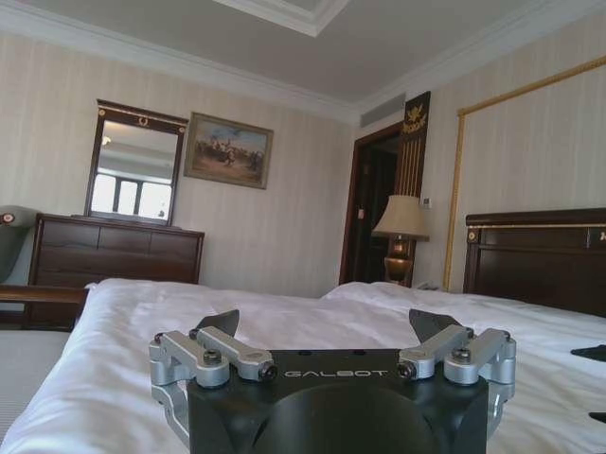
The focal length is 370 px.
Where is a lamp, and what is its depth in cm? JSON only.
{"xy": [401, 228], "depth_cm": 271.1}
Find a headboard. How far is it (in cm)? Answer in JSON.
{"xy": [536, 256], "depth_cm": 207.1}
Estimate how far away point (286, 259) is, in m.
3.847
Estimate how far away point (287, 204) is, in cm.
385.3
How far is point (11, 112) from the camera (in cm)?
290.8
